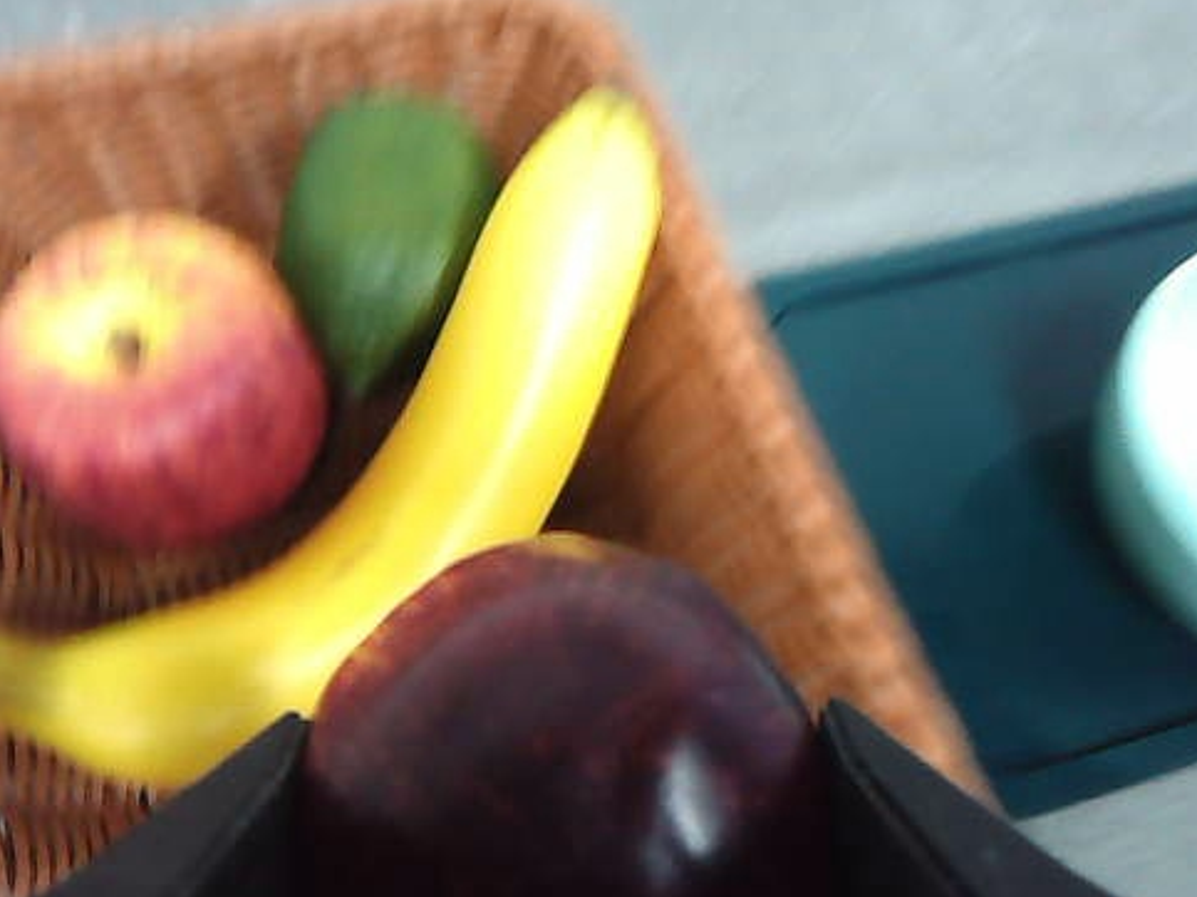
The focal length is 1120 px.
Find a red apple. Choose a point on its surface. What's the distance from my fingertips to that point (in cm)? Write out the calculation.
Where the fingertips would meet: at (580, 740), depth ≈ 12.3 cm
Red apple: at (152, 377), depth ≈ 24.1 cm
Ahead = object depth - fingertip depth = 24.1 - 12.3 = 11.8 cm
Right of the fingertips ≈ -9.0 cm
Down from the fingertips ≈ -4.9 cm
Total distance = √(ahead² + right² + down²) = √(11.8² + (-9.0)² + (-4.9)²) = 15.6 cm
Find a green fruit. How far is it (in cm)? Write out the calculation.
Pixel: (385, 221)
Edge pixels: (287, 203), (460, 276)
Size in pixels = √((460 - 287)² + (276 - 203)²) = 188 px
Actual size ≈ 4.8 cm
Distance from the camera = focal length · actual size / size in pixels = 1120 · 4.8 / 188 = 28.6 cm
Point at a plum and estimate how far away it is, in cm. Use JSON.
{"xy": [566, 804], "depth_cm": 9.3}
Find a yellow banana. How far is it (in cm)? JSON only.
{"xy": [432, 496], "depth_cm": 25.4}
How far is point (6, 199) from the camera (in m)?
0.291
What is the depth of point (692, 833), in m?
0.094
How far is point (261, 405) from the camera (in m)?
0.243
